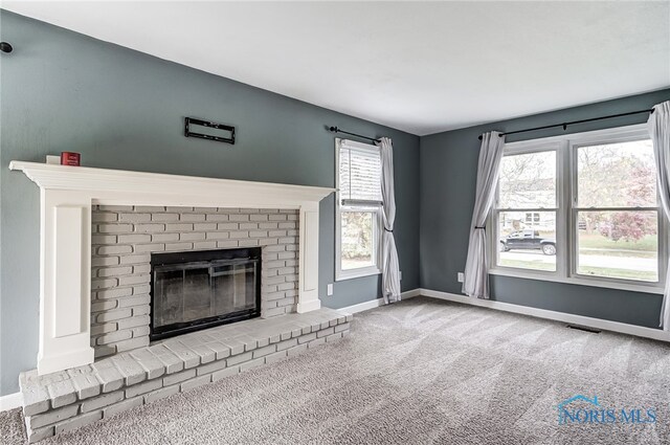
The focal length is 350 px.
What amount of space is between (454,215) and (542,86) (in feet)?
6.95

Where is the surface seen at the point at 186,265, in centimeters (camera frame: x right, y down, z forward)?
(-125, 36, 297)

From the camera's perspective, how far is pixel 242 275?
11.1 feet

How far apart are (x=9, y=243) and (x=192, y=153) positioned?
1364 millimetres

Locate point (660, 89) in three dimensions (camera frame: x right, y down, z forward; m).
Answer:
(3.20, -1.31, 3.45)

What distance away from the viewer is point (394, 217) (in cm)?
487

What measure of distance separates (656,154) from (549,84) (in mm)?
1285

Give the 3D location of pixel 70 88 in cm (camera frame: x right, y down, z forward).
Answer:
(-184, -93, 244)

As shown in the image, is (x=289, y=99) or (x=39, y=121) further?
(x=289, y=99)

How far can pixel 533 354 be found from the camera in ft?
10.3

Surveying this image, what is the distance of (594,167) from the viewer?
3.94 meters

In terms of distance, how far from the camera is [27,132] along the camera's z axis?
229cm

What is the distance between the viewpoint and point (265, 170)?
139 inches

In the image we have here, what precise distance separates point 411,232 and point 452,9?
359cm

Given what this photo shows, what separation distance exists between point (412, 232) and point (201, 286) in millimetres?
3340

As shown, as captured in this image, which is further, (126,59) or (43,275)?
(126,59)

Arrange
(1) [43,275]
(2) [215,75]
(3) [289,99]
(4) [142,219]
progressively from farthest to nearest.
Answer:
(3) [289,99] → (2) [215,75] → (4) [142,219] → (1) [43,275]

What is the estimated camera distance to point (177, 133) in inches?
116

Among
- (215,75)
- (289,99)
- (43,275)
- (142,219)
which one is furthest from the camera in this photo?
(289,99)

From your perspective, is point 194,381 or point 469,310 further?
point 469,310

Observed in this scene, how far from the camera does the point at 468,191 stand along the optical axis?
16.2 feet

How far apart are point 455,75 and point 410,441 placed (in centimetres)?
287

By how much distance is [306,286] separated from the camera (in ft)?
12.1
